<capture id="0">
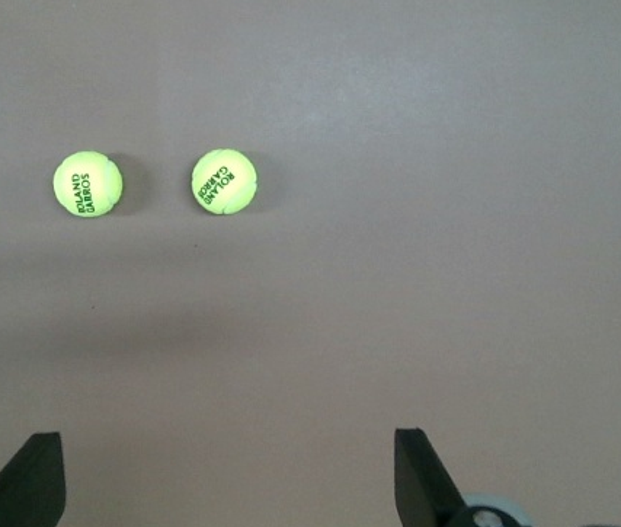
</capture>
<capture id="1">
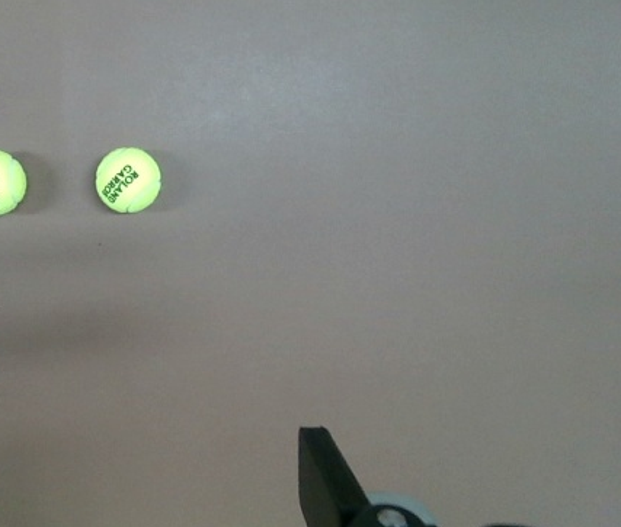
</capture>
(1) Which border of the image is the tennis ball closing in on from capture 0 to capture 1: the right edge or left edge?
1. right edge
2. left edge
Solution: 2
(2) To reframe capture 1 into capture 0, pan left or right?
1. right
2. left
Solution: 2
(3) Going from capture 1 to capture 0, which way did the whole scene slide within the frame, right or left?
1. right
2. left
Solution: 1
